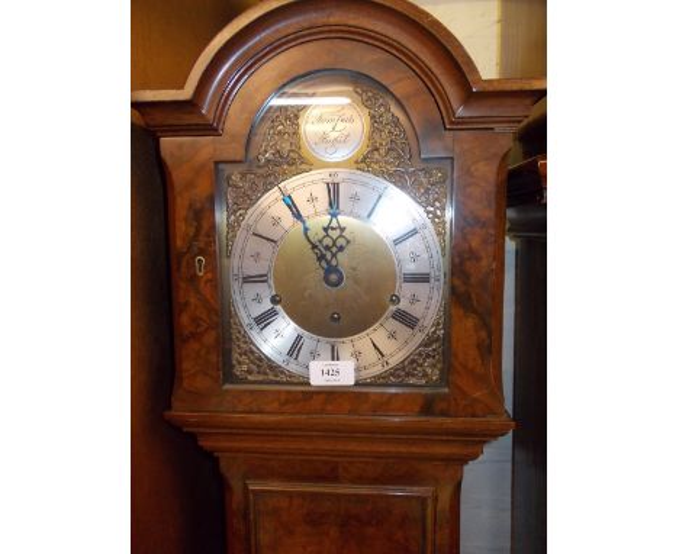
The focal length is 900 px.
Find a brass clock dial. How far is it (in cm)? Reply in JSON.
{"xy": [337, 271], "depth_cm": 94.8}
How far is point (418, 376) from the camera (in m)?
0.95
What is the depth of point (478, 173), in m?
0.93
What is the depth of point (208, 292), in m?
0.96
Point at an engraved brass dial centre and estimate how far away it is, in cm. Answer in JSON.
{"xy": [332, 298], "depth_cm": 95.2}
